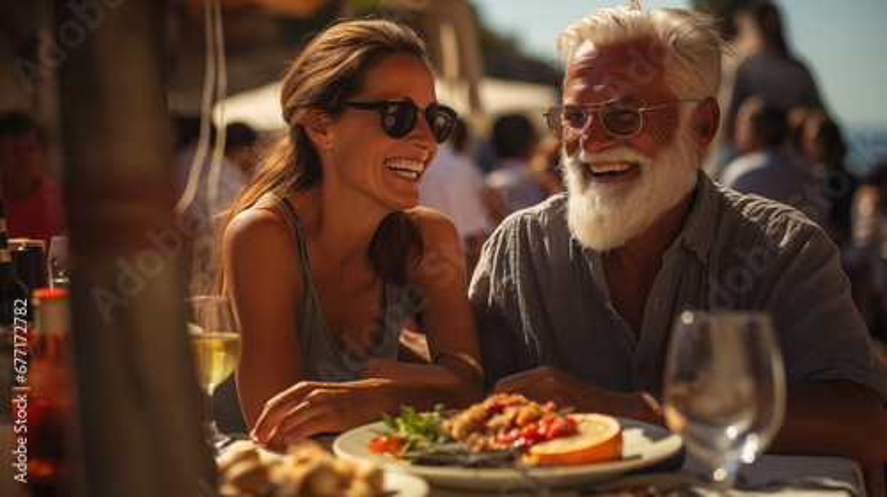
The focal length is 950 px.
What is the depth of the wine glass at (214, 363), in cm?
177.2
